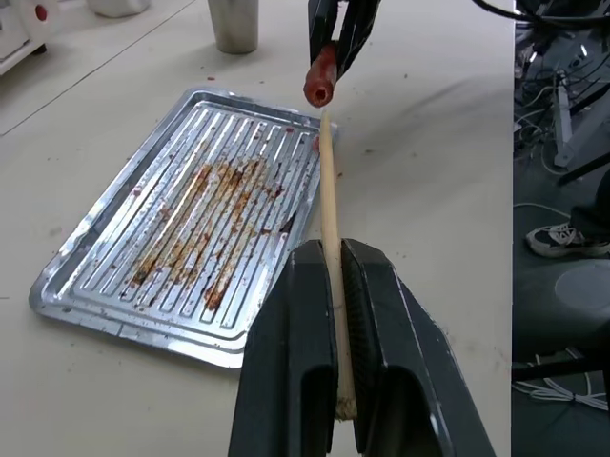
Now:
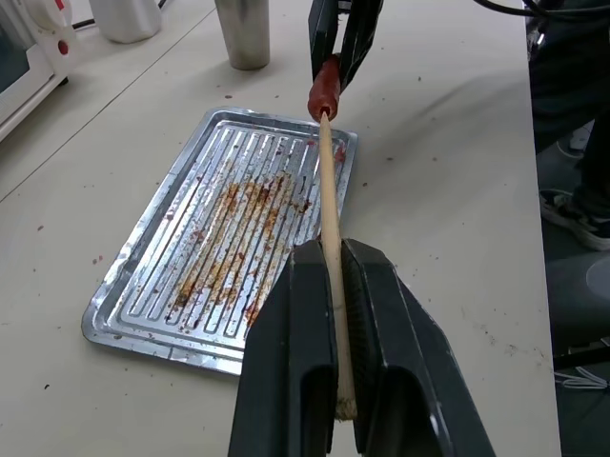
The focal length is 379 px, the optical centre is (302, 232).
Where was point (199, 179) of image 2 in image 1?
[171, 157]
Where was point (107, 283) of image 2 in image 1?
[62, 254]
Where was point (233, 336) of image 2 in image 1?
[190, 316]
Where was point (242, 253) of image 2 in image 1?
[208, 234]
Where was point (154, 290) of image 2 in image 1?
[112, 266]
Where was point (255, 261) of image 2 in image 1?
[220, 243]
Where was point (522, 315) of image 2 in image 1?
[486, 314]
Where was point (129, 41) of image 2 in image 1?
[115, 15]
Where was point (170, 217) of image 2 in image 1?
[137, 193]
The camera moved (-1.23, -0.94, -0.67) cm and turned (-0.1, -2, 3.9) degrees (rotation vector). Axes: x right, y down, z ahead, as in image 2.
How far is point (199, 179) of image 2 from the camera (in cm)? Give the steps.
In image 1: (171, 157)
Lens distortion: small
Without the rotation = (171, 157) rotated by (0.1, 2, -3.9) degrees = (181, 166)
Shift in x = 181 − 199 = -18 px
Pixels from centre = 181 − 302 = -121 px
Depth = (focal length × move right − pixels from centre × move ahead) ÷ shift = (379 × (-1.23) − (-121) × (-0.67)) ÷ (-18) = (-466.17 − 81.07) ÷ (-18) = -547.24 ÷ (-18) = 30.4 cm
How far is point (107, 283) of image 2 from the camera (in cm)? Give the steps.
In image 1: (62, 254)
Lens distortion: small
Without the rotation = (62, 254) rotated by (0.1, 2, -3.9) degrees = (82, 268)
Shift in x = 82 − 107 = -25 px
Pixels from centre = 82 − 302 = -220 px
Depth = (focal length × move right − pixels from centre × move ahead) ÷ shift = (379 × (-1.23) − (-220) × (-0.67)) ÷ (-25) = (-466.17 − 147.4) ÷ (-25) = -613.57 ÷ (-25) = 24.5 cm
